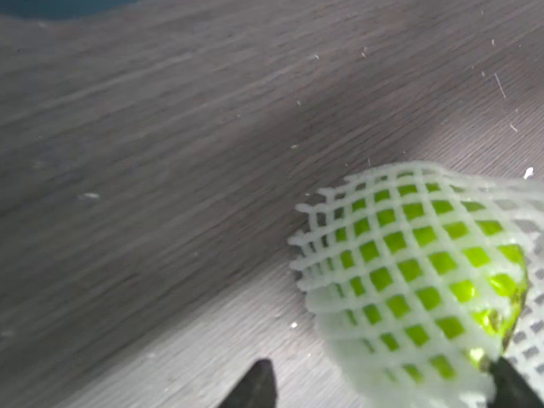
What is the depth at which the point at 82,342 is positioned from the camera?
133mm

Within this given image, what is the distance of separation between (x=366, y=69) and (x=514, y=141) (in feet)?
0.367

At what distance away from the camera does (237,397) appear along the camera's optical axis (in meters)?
0.086

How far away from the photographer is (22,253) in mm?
128

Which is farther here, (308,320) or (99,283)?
(308,320)

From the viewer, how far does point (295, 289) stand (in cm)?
15.2

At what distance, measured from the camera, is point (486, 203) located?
0.102 m

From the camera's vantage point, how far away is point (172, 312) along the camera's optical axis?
0.458 feet

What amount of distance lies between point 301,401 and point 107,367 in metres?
0.071

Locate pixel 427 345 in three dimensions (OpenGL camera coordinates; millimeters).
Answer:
(41, -35, -90)

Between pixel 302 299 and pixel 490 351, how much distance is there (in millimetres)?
82

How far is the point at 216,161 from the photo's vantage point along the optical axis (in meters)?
0.141

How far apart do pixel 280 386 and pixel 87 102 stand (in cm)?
11.6

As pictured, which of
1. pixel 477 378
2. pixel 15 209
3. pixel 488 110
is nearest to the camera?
pixel 477 378

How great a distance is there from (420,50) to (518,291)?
0.123 meters

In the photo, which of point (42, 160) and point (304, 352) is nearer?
point (42, 160)

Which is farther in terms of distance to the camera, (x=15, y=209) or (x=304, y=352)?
(x=304, y=352)

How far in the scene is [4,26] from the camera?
4.87 inches

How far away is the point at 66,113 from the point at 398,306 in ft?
0.371

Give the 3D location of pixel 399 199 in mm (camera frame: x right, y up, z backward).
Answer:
(42, 1, -112)

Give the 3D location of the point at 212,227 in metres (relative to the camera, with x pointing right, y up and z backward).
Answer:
(-0.019, -0.007, -0.142)

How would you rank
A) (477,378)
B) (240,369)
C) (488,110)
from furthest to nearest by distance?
(488,110) → (240,369) → (477,378)

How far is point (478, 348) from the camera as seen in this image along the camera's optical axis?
84 millimetres
